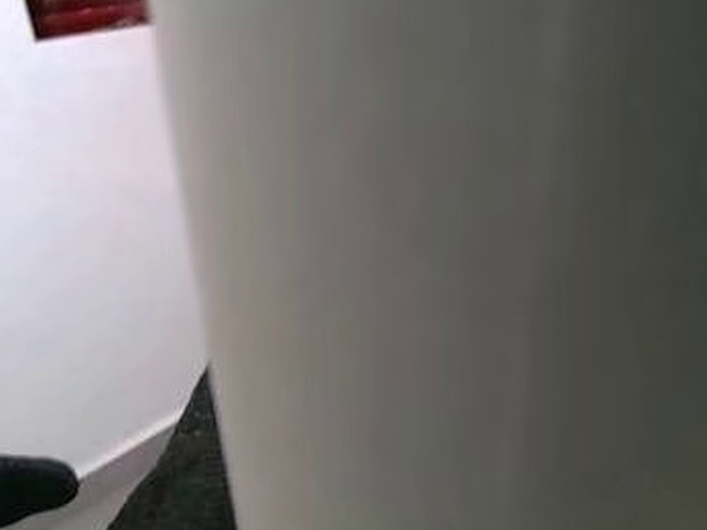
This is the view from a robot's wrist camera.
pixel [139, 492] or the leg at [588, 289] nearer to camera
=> The leg at [588, 289]
